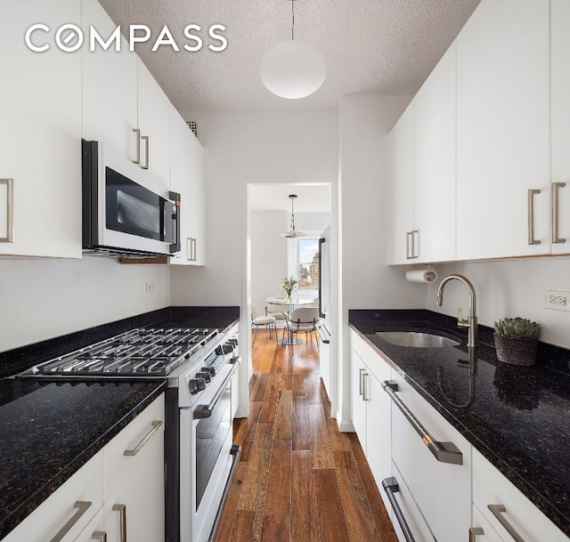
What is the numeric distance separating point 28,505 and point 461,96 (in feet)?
6.02

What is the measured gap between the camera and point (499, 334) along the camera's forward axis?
147cm

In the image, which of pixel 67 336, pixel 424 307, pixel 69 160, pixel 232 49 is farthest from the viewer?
pixel 424 307

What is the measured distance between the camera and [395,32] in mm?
1944

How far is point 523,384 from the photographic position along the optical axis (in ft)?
3.86

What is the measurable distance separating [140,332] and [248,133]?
182cm

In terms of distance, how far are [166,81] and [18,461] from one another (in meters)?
2.47

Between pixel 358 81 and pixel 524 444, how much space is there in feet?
7.99

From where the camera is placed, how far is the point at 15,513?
565 millimetres

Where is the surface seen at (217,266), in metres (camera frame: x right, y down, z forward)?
(-0.57, -0.04, 2.90)

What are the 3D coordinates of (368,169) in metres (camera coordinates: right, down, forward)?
(0.64, -0.79, 2.67)

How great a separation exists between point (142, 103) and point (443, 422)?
6.16 feet

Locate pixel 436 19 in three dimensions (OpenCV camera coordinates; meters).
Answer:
(0.81, -1.35, 1.85)

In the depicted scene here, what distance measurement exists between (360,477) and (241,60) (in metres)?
2.68

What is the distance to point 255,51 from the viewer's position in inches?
82.7

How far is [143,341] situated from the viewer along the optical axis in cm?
185

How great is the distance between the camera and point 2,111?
887 millimetres

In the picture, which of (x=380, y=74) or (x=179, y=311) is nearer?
(x=380, y=74)

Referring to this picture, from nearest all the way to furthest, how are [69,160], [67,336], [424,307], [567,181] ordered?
[567,181] < [69,160] < [67,336] < [424,307]

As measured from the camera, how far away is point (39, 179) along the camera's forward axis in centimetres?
101

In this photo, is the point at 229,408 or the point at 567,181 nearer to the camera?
the point at 567,181

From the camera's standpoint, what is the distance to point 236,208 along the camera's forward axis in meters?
2.89

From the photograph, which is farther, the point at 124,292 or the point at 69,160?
the point at 124,292
